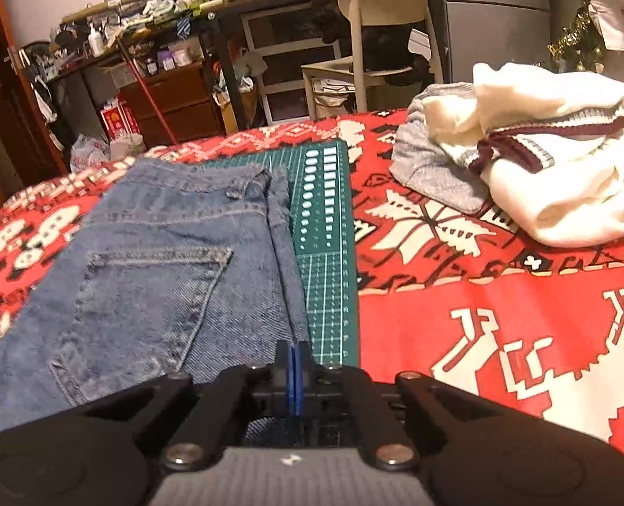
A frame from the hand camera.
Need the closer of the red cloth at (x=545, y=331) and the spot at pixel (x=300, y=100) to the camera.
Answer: the red cloth at (x=545, y=331)
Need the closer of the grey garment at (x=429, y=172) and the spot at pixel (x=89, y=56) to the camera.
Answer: the grey garment at (x=429, y=172)
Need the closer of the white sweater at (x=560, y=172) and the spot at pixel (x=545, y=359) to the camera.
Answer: the spot at pixel (x=545, y=359)
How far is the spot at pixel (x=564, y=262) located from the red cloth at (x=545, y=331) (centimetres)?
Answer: 6.5 cm
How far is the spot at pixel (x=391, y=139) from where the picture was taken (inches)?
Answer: 14.8 in
